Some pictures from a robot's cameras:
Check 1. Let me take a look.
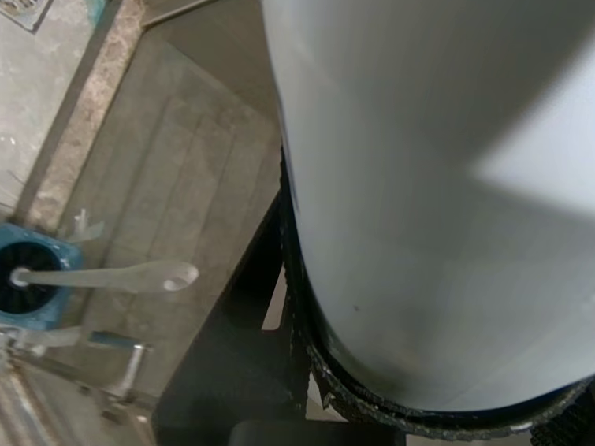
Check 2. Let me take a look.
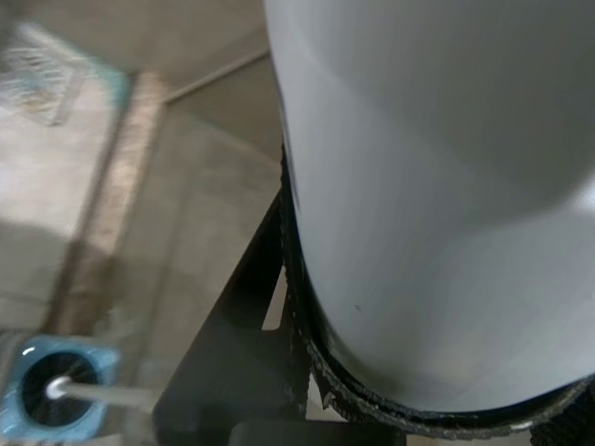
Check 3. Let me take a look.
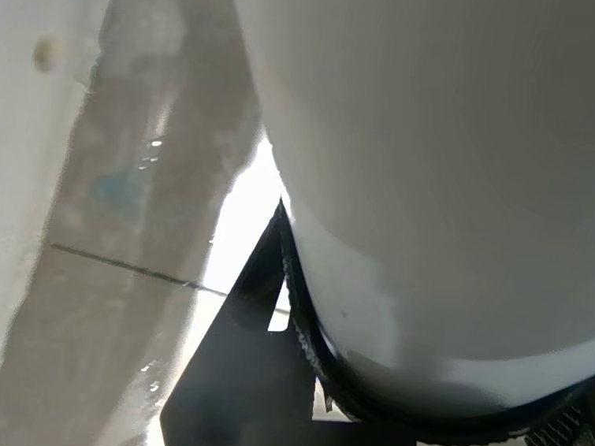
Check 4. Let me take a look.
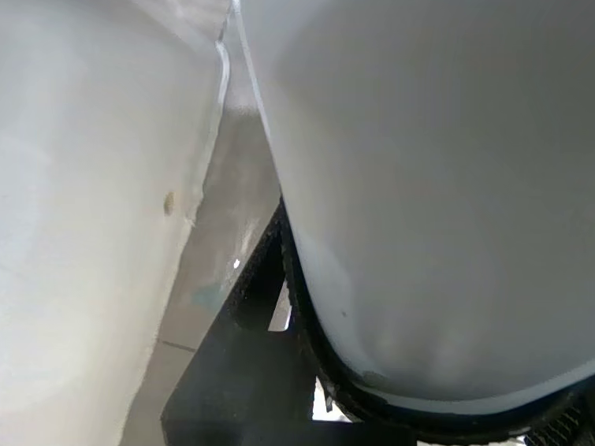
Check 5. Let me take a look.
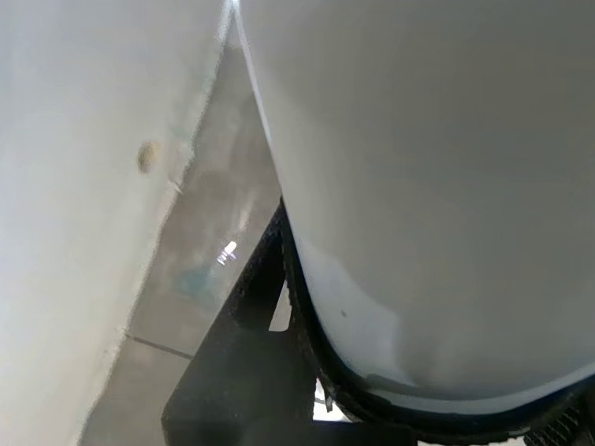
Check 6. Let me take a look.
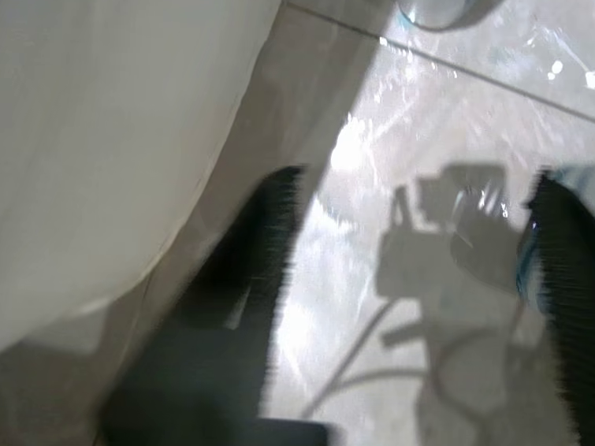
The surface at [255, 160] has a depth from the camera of 0.431 metres.
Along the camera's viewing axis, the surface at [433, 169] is 0.403 metres out.
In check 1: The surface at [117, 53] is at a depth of 0.846 metres.
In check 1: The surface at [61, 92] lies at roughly 0.808 metres from the camera.
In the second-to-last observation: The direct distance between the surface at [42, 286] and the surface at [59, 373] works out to 0.051 metres.
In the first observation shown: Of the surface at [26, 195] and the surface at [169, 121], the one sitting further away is the surface at [169, 121].
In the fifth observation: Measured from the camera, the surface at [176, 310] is 0.309 metres away.
